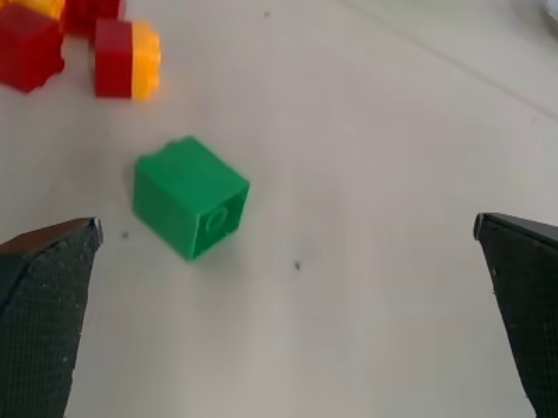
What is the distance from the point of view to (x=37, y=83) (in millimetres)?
289

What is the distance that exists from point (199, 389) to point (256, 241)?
0.075 metres

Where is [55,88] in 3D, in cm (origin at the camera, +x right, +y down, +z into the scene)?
(-12.2, -6.6, 29.7)

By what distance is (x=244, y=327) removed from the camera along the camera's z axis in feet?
0.726

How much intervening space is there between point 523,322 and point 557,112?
34.8 cm

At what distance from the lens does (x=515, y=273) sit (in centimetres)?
9.2

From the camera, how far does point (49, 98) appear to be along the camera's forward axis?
29.0cm

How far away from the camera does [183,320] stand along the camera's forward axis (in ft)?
0.716

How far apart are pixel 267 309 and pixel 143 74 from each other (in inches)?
5.82

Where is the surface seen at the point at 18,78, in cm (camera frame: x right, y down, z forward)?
(-13.6, -6.8, 28.3)

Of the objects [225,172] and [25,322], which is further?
[225,172]

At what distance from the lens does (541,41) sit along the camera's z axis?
46.2cm

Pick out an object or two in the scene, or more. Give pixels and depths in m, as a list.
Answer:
- block (189,196): 0.223 m

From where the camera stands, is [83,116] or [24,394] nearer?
[24,394]

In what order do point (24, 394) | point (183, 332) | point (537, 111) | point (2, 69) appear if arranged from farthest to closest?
point (537, 111), point (2, 69), point (183, 332), point (24, 394)

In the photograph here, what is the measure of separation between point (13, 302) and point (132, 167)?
8.18 inches

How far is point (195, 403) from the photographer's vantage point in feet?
0.644

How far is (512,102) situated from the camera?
38.5cm
